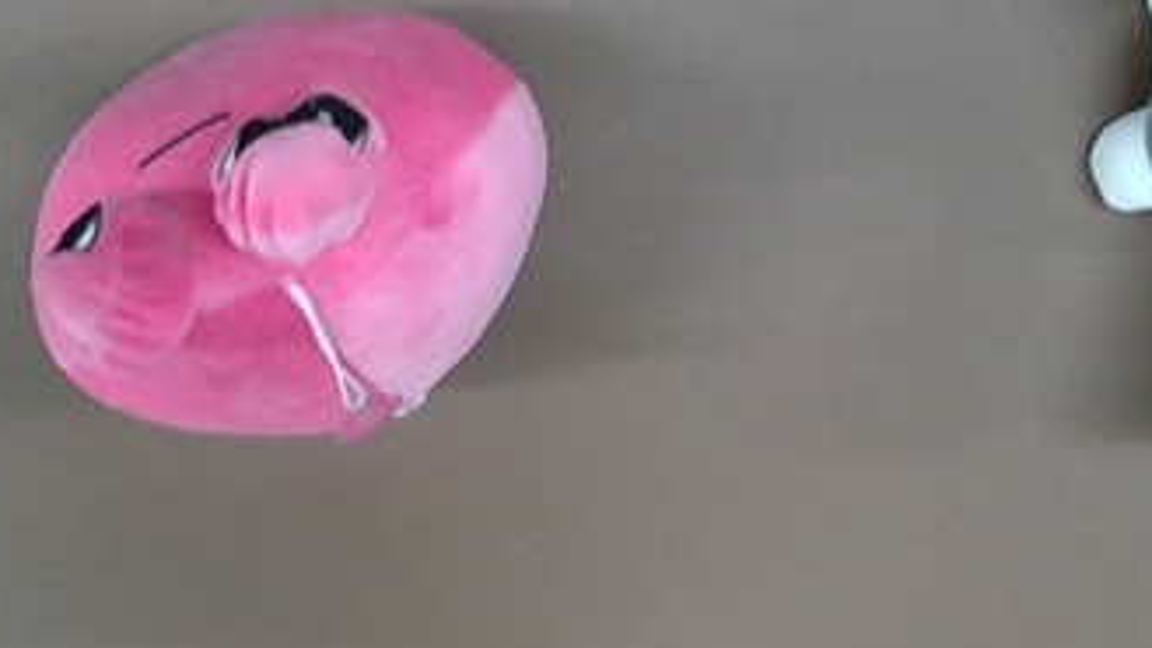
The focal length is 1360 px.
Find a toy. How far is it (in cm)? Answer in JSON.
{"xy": [285, 225], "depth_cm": 37.1}
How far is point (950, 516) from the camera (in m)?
0.60
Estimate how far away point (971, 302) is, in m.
0.57
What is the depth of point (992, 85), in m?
0.55
